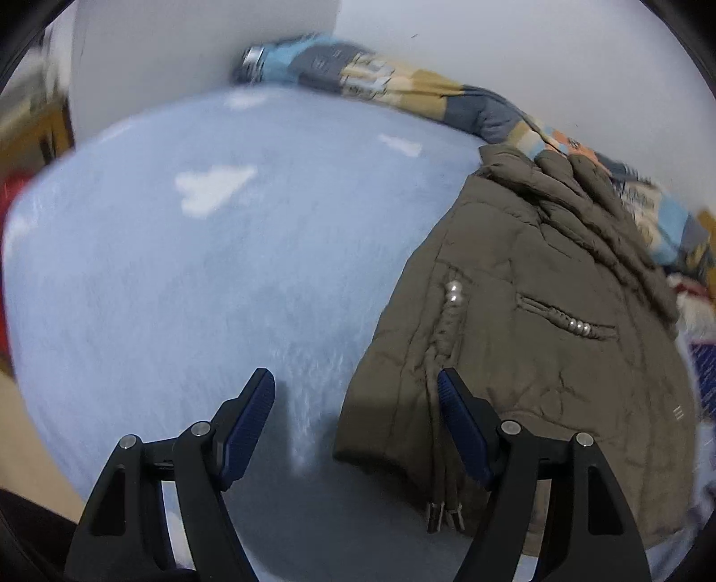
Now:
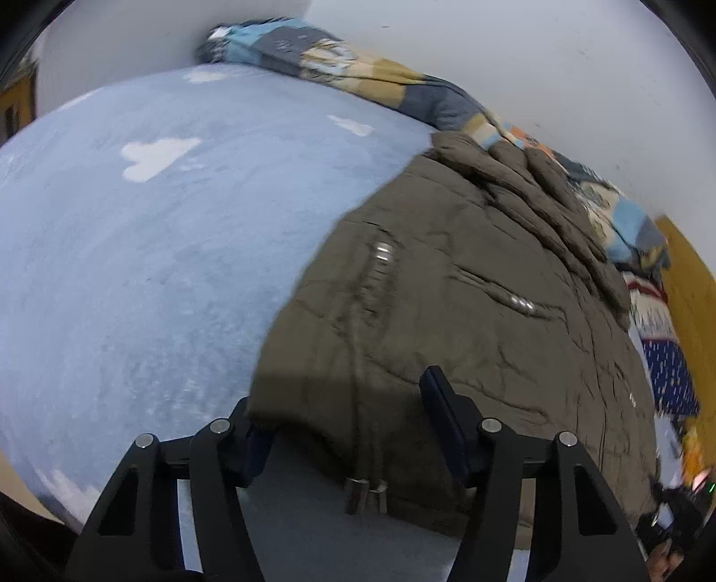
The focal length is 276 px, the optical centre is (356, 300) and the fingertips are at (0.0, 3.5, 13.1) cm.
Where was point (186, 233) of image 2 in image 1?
[258, 270]
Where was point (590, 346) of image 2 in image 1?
[640, 362]
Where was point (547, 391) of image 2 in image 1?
[600, 412]
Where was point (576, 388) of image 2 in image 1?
[626, 406]
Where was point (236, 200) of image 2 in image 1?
[303, 235]
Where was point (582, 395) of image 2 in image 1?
[632, 413]
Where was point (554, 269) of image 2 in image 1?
[607, 284]
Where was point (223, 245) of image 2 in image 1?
[298, 282]
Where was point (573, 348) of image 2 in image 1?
[624, 366]
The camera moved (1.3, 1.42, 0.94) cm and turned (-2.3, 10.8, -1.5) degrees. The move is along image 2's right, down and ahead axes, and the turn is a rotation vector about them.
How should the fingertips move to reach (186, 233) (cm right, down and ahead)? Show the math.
Same point in image 1: (258, 270)
Lens distortion: too large to triangulate
Depth ≈ 14.4 cm
Right of the camera ≈ -10.5 cm
Down from the camera ≈ -4.2 cm
From the fingertips = (right, down, depth) - fingertips = (-10.5, -4.2, 14.4) - (0.0, 3.5, 13.1) = (-10.5, -7.7, 1.3) cm
Is that point where the fingertips would close? no
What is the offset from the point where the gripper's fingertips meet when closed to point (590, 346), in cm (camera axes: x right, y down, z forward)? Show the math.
Same point in image 1: (640, 362)
Lens distortion: too large to triangulate
Depth ≈ 20.0 cm
Right of the camera ≈ 23.6 cm
Down from the camera ≈ 4.7 cm
From the fingertips = (right, down, depth) - fingertips = (23.6, 4.7, 20.0) - (0.0, 3.5, 13.1) = (23.6, 1.2, 6.9) cm
Is that point where the fingertips would close? no
